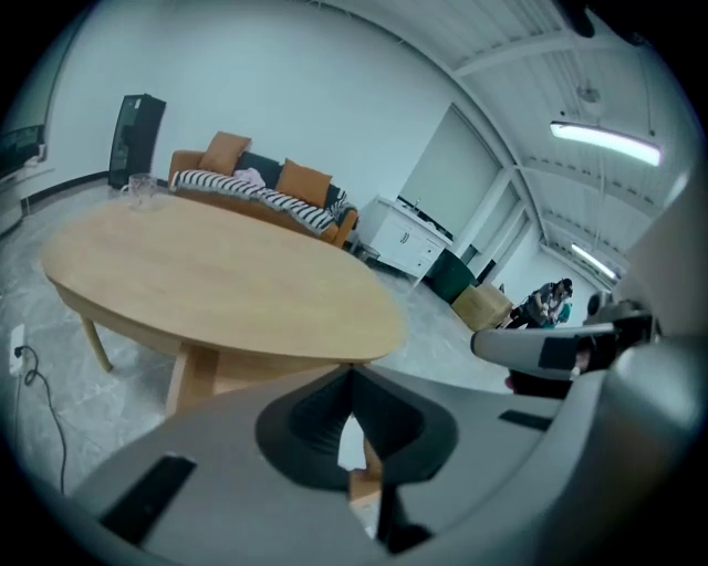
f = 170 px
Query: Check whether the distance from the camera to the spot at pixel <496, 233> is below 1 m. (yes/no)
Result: no
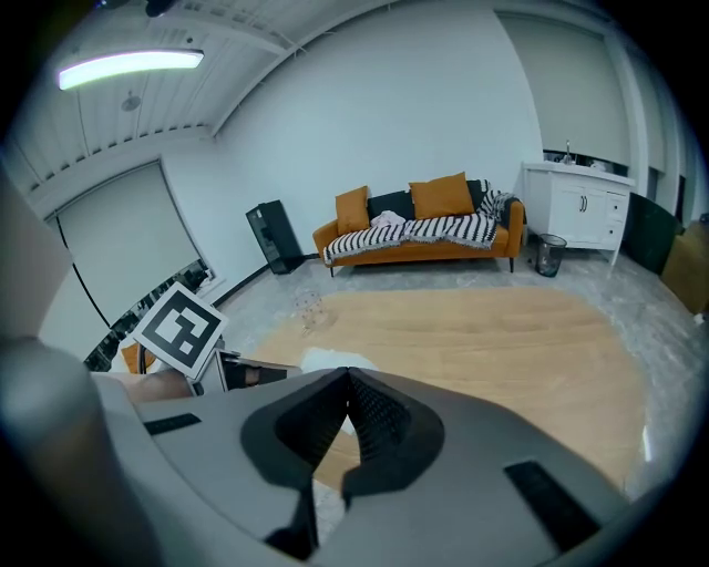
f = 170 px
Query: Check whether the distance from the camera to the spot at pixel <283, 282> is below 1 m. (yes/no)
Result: no
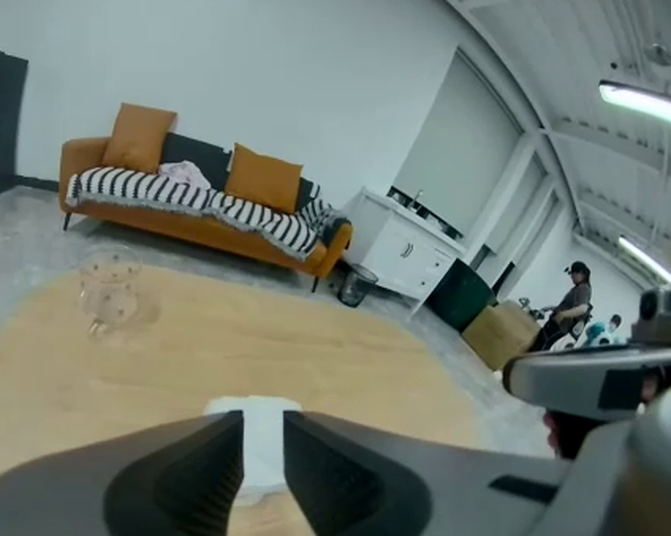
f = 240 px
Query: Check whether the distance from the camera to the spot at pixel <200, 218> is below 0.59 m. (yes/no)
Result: no
